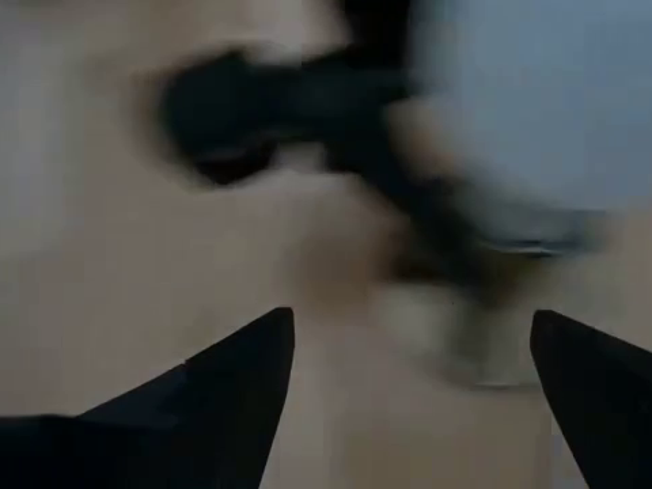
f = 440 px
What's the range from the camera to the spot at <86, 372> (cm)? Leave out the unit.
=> 21.3
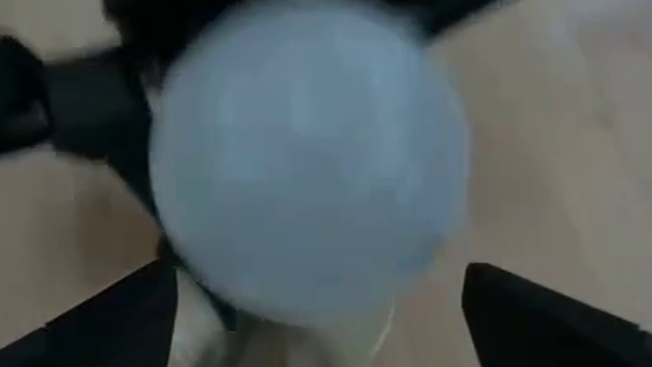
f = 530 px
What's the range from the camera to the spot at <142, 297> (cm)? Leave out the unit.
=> 8.4
